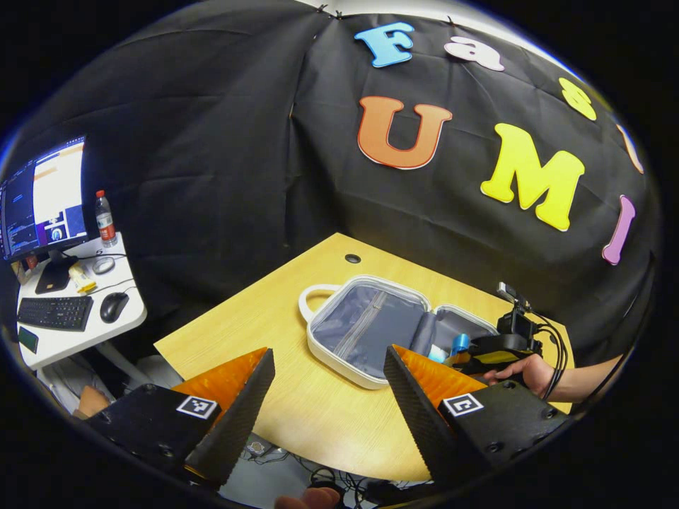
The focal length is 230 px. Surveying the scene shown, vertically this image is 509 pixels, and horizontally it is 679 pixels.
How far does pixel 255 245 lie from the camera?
2.877ft

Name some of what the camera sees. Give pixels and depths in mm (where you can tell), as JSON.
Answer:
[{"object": "white handle", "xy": [309, 300]}, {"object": "wooden table", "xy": [277, 318], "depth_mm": 421}]

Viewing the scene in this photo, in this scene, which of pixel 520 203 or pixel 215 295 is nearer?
pixel 520 203

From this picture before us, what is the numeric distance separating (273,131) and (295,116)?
0.117m

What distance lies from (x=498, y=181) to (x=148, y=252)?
1202 millimetres

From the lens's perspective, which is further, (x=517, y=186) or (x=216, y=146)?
(x=216, y=146)

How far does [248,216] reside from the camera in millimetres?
800

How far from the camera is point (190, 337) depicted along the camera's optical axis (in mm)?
318

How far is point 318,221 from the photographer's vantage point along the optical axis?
893 mm

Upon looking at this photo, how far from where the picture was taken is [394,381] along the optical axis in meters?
0.115

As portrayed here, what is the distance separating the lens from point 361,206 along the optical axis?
2.552 ft

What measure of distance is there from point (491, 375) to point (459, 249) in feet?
1.722

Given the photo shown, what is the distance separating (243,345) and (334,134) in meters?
0.769

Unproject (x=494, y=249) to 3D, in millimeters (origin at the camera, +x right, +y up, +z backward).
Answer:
(509, 19, -609)

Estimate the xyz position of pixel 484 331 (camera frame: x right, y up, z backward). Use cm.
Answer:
(36.6, -21.8, -44.8)

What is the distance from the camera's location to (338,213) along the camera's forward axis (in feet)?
2.738

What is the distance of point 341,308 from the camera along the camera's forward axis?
42.6cm

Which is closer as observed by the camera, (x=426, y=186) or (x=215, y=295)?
(x=426, y=186)
